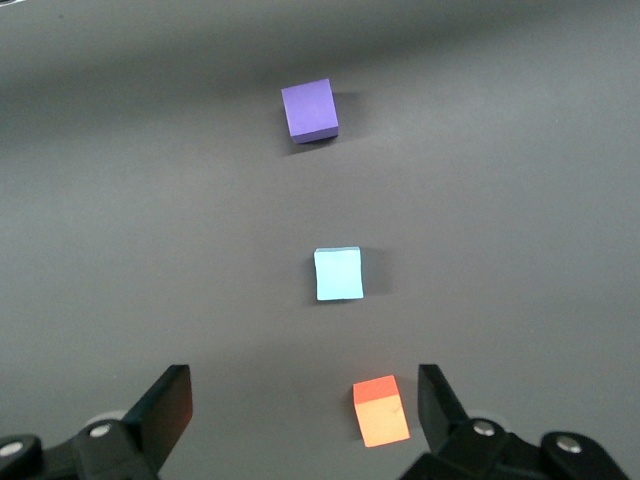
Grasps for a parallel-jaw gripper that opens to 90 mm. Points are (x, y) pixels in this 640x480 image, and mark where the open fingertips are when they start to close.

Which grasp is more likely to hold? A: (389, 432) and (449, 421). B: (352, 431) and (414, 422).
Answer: B

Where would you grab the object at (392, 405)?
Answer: [[351, 416], [408, 402]]

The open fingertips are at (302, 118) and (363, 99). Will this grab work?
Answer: No

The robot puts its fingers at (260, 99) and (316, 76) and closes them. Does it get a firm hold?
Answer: No

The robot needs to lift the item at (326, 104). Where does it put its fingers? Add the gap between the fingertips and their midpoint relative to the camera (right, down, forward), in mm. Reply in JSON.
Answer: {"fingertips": [[281, 121], [342, 108]], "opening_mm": 82, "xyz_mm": [-14, -168, 512]}

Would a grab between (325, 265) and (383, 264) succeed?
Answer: No

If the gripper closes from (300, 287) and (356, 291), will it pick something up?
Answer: No

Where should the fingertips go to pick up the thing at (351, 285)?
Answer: [[310, 273], [367, 269]]

